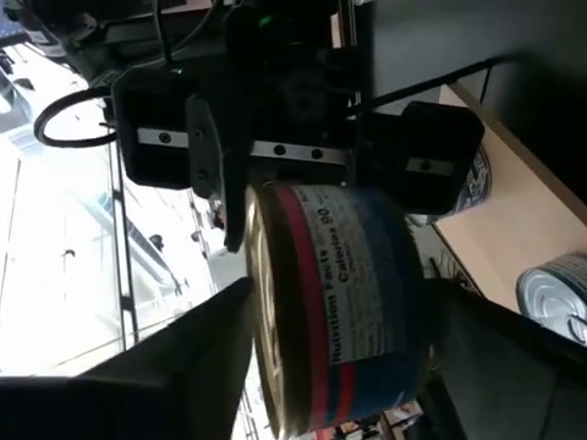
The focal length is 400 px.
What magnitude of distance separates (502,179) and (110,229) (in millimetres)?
3732

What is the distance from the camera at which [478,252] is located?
16.14 inches

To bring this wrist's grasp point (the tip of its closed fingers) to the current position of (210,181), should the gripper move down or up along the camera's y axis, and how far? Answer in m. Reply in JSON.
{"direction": "up", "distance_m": 0.039}

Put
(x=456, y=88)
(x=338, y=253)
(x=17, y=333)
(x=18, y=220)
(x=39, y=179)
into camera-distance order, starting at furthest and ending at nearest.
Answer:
(x=39, y=179), (x=18, y=220), (x=17, y=333), (x=456, y=88), (x=338, y=253)

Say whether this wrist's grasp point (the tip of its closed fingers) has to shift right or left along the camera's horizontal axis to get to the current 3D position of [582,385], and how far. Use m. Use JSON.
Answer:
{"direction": "right", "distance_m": 0.026}

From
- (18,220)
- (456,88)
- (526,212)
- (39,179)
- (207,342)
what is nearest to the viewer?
(207,342)

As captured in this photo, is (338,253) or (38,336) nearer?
(338,253)

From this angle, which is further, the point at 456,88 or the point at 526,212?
the point at 456,88

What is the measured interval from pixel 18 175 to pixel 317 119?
3892 mm

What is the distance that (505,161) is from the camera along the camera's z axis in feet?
1.019

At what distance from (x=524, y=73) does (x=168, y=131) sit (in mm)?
288

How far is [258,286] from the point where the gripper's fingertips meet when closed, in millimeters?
23

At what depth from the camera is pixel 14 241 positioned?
9.898 feet

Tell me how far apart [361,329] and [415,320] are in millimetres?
15

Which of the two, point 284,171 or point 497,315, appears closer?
point 497,315

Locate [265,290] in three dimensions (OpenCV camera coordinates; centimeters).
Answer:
(-0.7, 1.8, 10.2)

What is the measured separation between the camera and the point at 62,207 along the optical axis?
135.69 inches

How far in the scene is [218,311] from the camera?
83mm

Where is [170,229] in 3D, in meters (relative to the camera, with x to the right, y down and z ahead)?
(-1.340, 0.101, 4.369)

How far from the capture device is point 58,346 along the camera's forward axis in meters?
2.884

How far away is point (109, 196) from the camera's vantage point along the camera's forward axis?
146.52 inches

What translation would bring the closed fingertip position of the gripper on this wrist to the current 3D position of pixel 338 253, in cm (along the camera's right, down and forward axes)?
(-0.2, -1.2, -1.1)

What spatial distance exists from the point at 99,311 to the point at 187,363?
11.620ft

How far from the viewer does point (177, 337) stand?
70 millimetres

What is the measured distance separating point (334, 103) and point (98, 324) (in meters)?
3.407

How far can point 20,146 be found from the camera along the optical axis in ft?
11.168

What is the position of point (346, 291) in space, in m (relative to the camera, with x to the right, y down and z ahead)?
(0.013, 0.017, 0.096)
